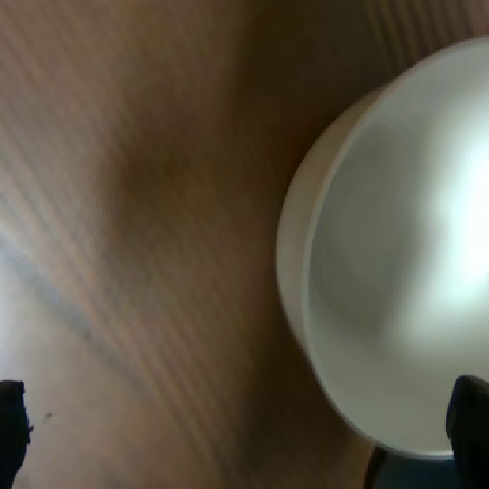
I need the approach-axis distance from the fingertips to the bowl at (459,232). 0.154 m.
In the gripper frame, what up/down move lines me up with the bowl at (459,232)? 0.030 m down.
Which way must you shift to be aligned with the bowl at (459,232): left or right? Right.
